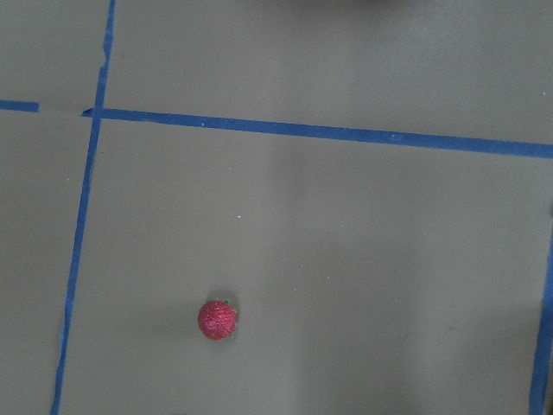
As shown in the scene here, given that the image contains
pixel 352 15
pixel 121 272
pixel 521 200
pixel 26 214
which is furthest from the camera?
pixel 26 214

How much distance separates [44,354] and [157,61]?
0.30 meters

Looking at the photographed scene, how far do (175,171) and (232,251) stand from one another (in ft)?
0.29

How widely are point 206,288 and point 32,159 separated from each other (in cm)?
22.8

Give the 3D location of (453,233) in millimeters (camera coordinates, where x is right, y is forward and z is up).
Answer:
(133, 303, -21)

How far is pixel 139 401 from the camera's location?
365mm

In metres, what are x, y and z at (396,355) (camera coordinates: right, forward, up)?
(0.092, 0.310, -0.116)

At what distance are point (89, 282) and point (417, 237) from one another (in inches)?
11.88

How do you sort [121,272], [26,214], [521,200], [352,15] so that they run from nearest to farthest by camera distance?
[521,200], [352,15], [121,272], [26,214]

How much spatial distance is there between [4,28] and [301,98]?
33.5 centimetres

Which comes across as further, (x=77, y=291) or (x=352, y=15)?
(x=77, y=291)

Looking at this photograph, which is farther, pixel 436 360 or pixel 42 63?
pixel 42 63

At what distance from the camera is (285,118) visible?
0.34 meters

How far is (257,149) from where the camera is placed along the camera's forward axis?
0.34 meters

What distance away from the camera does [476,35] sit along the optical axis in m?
0.30

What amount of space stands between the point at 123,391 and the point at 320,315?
200 mm

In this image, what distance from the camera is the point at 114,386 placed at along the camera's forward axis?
0.37 m

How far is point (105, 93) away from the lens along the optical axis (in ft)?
1.26

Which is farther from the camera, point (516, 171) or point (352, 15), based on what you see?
point (352, 15)

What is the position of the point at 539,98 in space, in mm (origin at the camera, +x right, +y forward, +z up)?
(191, 290, 78)

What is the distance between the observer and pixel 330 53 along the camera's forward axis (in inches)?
13.02

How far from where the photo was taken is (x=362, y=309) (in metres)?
0.32

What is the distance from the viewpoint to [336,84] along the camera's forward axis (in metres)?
0.33
